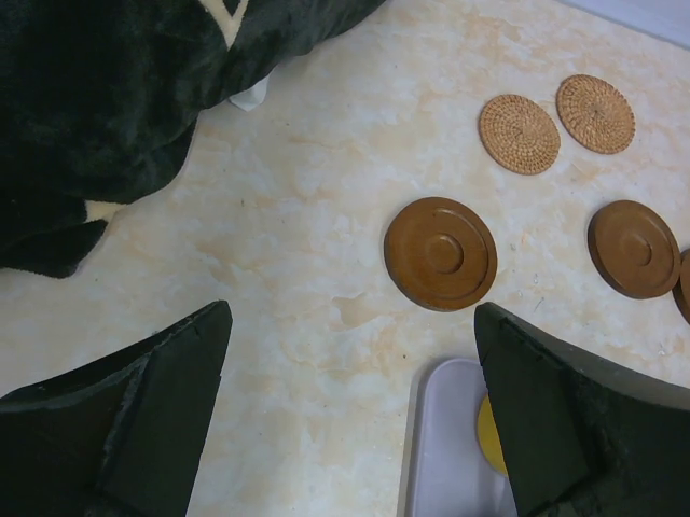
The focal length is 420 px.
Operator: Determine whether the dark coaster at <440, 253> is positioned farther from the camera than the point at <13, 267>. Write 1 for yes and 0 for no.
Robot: 1
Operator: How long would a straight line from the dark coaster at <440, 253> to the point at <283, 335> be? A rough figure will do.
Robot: 16 centimetres.
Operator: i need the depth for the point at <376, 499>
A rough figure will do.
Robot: 32 centimetres.
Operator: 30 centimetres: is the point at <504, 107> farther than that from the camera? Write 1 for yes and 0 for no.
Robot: 1
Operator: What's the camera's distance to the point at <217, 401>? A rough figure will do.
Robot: 32 centimetres.
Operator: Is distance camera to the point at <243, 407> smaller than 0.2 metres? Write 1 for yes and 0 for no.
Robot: 0
